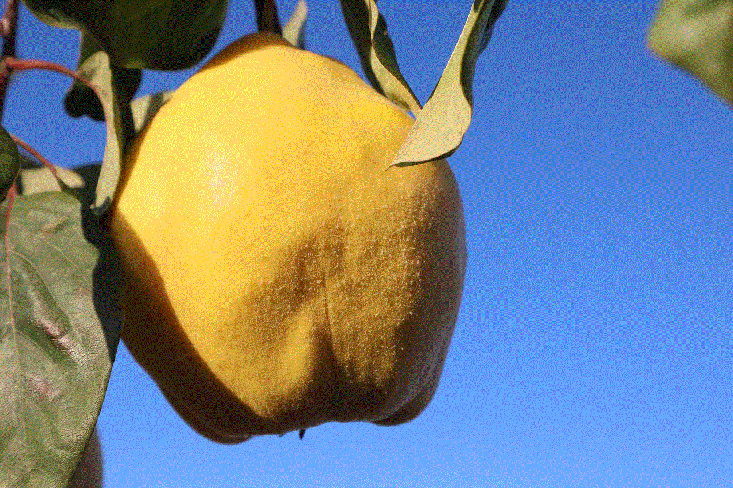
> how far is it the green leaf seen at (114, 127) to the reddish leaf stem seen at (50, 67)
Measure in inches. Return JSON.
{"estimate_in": 1.4}
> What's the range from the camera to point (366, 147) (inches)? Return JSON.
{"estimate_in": 10.6}
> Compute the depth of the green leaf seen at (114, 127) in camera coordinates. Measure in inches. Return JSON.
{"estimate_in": 11.7}
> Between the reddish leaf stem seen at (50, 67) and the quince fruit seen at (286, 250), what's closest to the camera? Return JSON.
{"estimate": "quince fruit"}
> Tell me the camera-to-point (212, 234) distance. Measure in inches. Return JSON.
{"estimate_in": 10.3}
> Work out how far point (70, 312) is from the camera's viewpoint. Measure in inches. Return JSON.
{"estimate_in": 10.7}
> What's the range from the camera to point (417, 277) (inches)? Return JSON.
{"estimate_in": 10.7}
